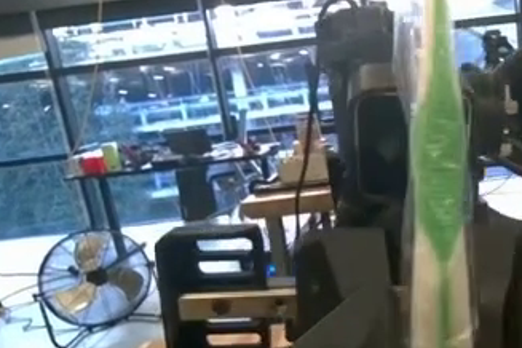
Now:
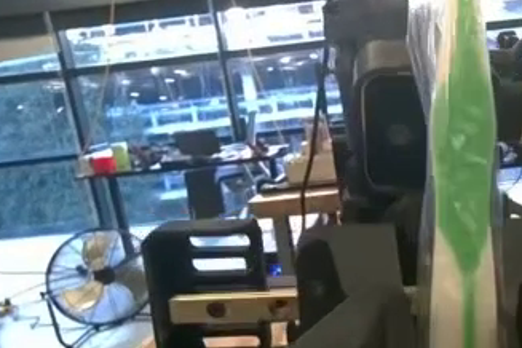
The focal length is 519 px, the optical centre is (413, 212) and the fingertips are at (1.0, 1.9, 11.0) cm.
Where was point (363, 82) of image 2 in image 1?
[355, 102]
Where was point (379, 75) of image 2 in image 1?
[369, 96]
